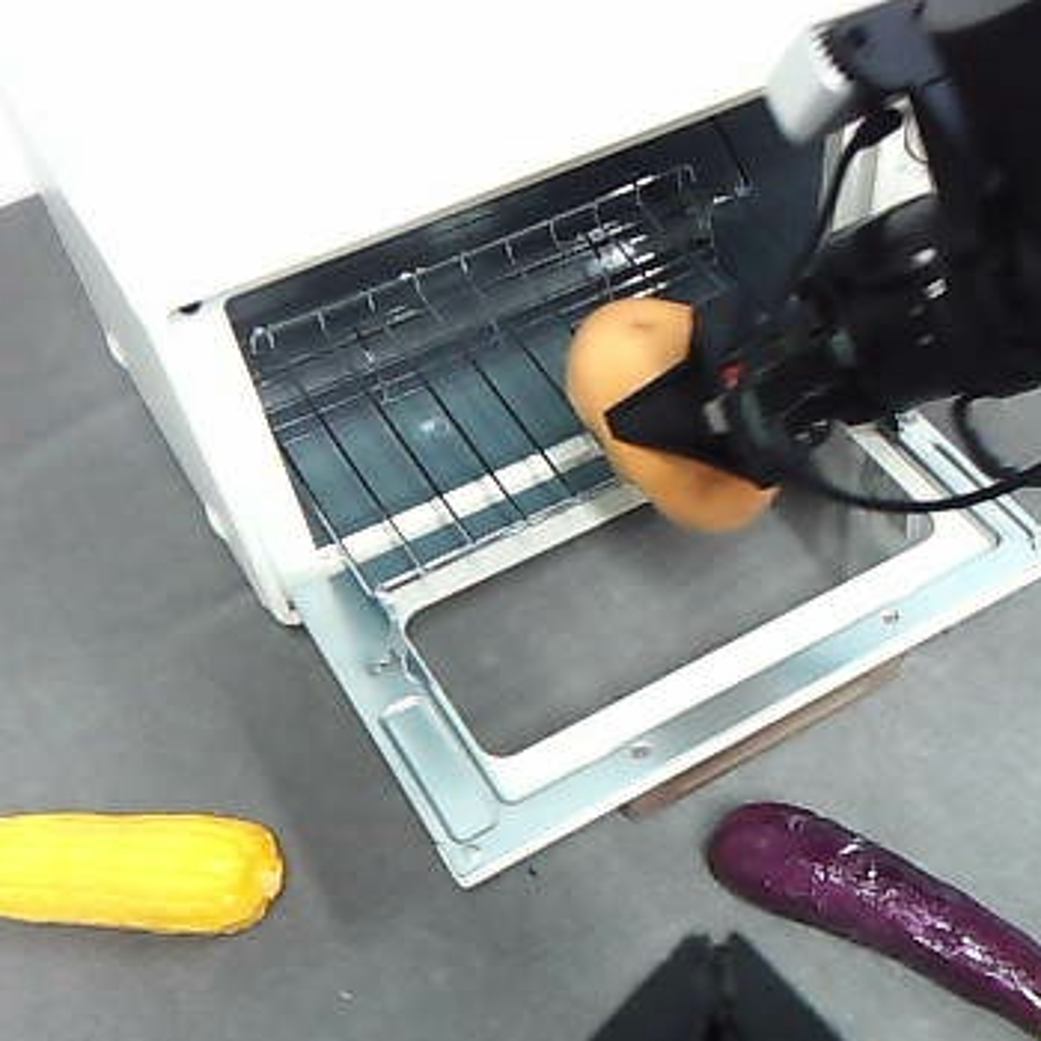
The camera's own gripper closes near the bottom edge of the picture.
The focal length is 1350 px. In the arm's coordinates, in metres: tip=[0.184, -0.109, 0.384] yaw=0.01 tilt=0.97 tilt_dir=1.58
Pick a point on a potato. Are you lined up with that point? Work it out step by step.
Potato: at (620, 355)
Spot straight below the gripper: below the picture
Gap right in the picture ≈ -0.035 m
Gap up in the picture ≈ 0.344 m
Picture right, in the arm's axes = (cos(yaw), sin(yaw)) = (cos(0.01), sin(0.01)) = (1.000, 0.010)
Picture up, in the arm's axes = (-sin(yaw), cos(yaw)) = (-0.010, 1.000)
Move = gap right * picture right + gap up * picture up = -0.035 * (1.000, 0.010) + 0.344 * (-0.010, 1.000) = (-0.038, 0.344) m
New position = tip + move = (0.184, -0.109) + (-0.038, 0.344) = (0.146, 0.235) m
Distance to move = sqrt((-0.038)^2 + 0.344^2) = 0.346 m
Lined up (within 0.02 m)? 0.346 >= 0.02, so no
